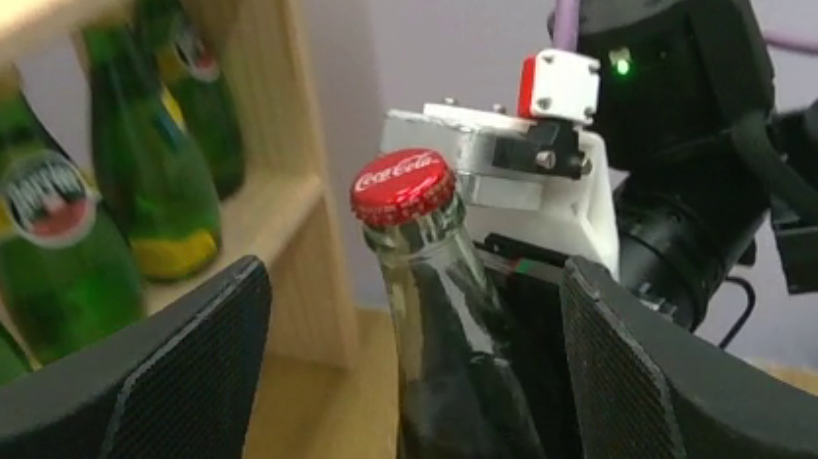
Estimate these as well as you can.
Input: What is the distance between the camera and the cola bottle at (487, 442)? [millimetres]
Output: 219
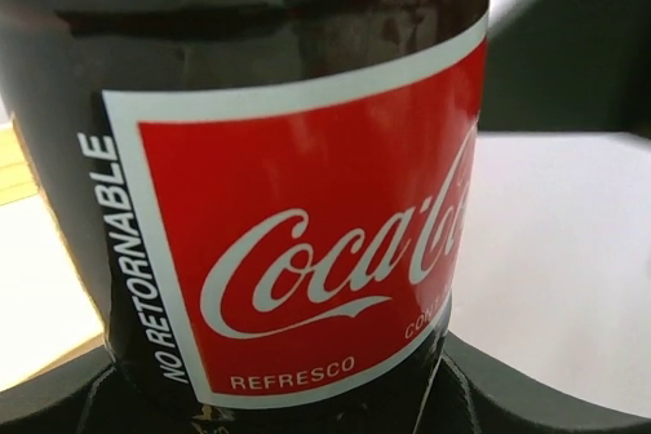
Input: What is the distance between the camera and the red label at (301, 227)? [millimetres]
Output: 59
